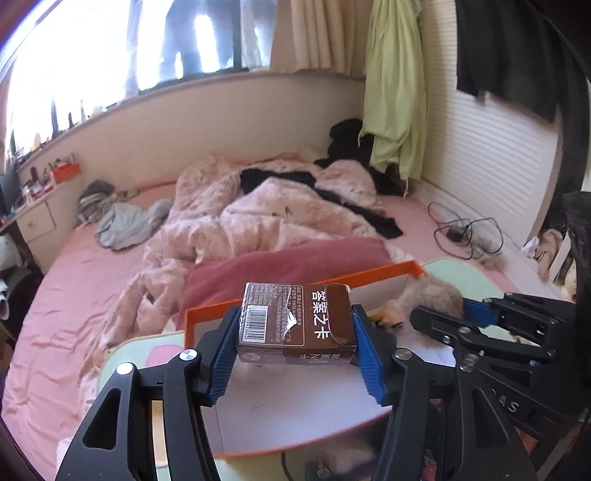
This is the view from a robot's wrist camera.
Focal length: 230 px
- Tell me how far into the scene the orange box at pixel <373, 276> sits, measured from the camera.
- 224 mm
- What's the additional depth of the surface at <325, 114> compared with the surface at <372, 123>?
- 161 mm
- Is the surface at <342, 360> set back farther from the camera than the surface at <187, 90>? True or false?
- false
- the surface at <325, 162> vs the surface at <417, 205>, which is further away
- the surface at <325, 162>
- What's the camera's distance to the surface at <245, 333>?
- 94 mm
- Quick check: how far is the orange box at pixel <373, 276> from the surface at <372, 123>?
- 954 mm
